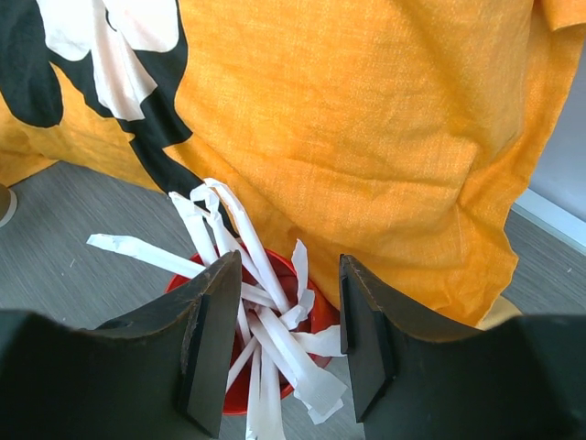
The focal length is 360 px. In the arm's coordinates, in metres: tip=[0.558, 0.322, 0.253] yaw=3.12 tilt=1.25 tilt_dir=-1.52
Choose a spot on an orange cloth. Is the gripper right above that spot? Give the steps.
Orange cloth: at (377, 130)
Going straight down, the gripper lands at: (305, 284)
Error right in the image ≈ 0.044 m
Error up in the image ≈ 0.085 m
Image right, in the arm's axes = (cos(yaw), sin(yaw)) = (cos(3.12), sin(3.12)) = (-1.000, 0.022)
Image up, in the arm's axes = (-sin(yaw), cos(yaw)) = (-0.022, -1.000)
Move = error right × image right + error up × image up = 0.044 × (-1.000, 0.022) + 0.085 × (-0.022, -1.000) = (-0.046, -0.084) m
New position = tip + move = (0.558, 0.322) + (-0.046, -0.084) = (0.512, 0.238) m
Length of the move = √((-0.046)² + (-0.084)²) = 0.096 m
Lined up (within 0.02 m)? 0.096 ≥ 0.02, so no
